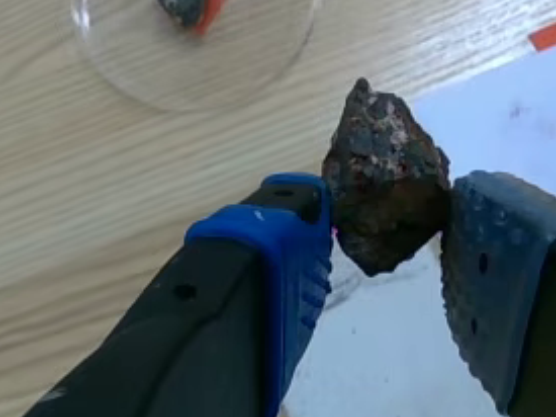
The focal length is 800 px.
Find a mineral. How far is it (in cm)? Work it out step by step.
Location: (389, 179)
Edge pixels: (331, 210), (427, 135)
Size in the image = √((427 - 331)² + (210 - 135)²) = 122 px
True size ≈ 2.1 cm
Depth = focal length × true size / size in the image = 800 × 2.1 / 122 = 13.8 cm
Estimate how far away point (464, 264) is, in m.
0.136
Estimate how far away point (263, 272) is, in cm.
11.2
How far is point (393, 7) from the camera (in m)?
0.287
